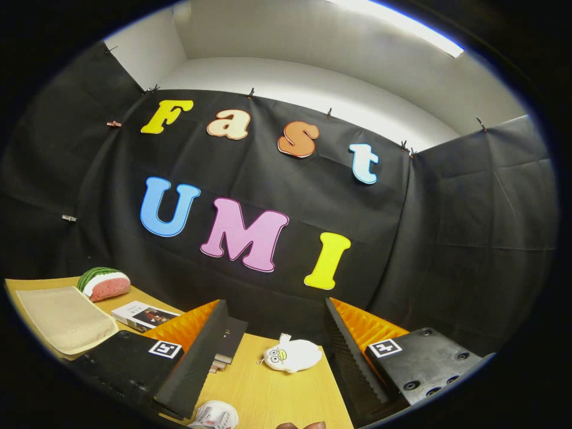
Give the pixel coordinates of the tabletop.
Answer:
(274, 399)

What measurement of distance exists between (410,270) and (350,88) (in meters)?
1.436

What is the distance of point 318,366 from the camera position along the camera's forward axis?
0.486m

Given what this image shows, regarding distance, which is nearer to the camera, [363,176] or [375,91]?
[363,176]

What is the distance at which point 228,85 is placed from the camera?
998 millimetres

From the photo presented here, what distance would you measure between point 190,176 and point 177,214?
223 mm

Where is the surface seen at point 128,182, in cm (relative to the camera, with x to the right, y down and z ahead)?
(-86.4, -21.6, 81.4)

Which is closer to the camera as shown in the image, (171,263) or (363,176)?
(171,263)

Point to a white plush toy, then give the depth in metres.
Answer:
[292,356], 0.450 metres

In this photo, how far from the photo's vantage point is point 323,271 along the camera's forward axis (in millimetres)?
876

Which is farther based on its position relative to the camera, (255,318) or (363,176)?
(363,176)

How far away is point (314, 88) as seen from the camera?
3.487ft

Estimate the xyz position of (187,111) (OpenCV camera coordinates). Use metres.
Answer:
(-0.555, -0.691, 0.878)

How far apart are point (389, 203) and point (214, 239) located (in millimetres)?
918

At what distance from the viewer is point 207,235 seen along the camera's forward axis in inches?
32.72

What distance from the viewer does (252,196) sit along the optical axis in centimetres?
86.5

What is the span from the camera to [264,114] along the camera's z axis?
2.987ft

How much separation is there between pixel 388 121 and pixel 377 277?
117.2 cm

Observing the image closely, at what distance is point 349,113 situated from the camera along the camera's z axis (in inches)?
41.35
